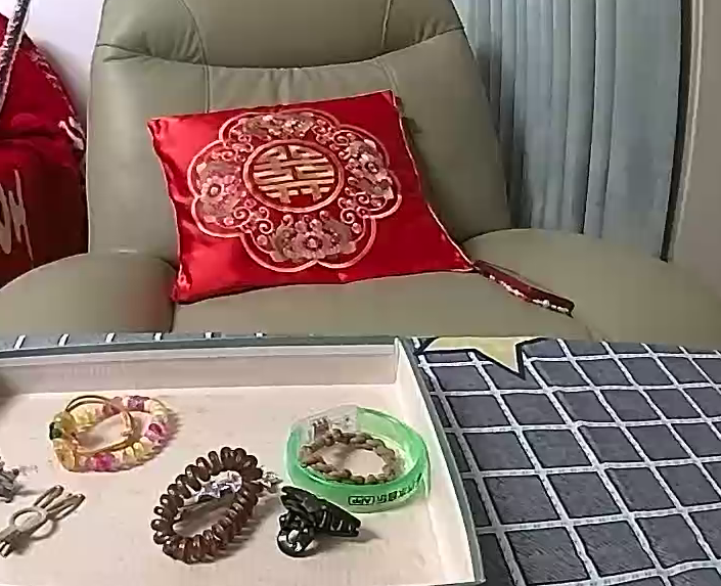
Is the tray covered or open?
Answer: Open at the top
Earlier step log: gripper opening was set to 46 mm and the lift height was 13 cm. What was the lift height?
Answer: The lift height was 13 cm.
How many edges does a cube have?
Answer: A cube has 12 edges.
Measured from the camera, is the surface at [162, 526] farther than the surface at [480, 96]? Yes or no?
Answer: no
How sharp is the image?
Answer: The image is somewhat soft and grainy, though the main objects are still clear.
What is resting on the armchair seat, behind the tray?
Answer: It is a shiny red cushion with an embroidered design.
